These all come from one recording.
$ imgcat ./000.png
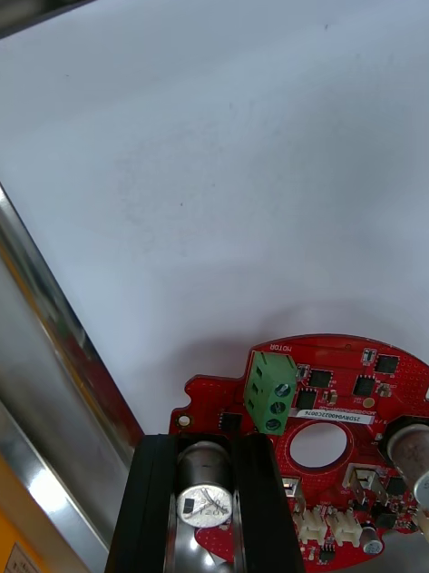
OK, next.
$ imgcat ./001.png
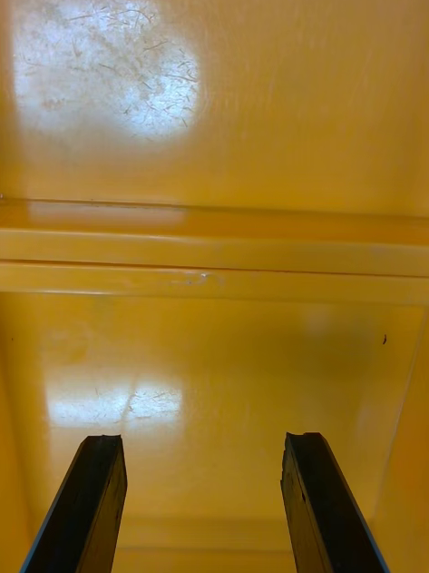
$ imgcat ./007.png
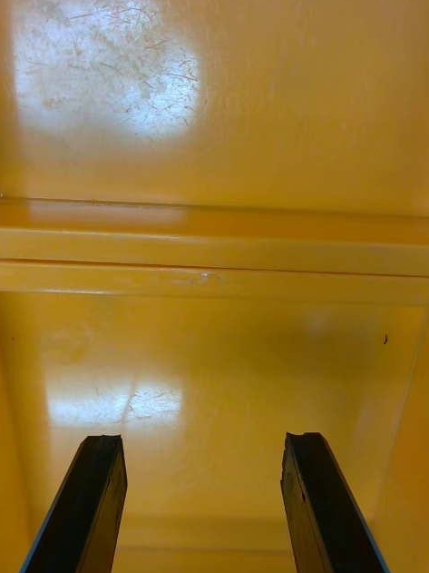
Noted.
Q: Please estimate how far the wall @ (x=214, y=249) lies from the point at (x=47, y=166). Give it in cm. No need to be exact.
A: 13 cm.
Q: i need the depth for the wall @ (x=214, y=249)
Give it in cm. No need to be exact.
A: 16 cm.
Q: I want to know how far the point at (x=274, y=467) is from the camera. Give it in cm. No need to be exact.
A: 29 cm.
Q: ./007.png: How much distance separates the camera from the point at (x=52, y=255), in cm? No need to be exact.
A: 16 cm.
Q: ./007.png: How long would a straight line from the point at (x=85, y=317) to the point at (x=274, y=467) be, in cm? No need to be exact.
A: 19 cm.
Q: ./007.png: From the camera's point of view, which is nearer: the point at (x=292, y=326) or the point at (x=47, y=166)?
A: The point at (x=47, y=166).
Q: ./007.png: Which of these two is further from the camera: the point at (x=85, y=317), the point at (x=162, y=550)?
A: The point at (x=162, y=550).
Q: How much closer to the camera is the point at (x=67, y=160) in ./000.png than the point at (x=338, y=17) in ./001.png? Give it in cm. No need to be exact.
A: 9 cm.
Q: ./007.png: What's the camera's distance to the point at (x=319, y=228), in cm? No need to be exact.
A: 19 cm.
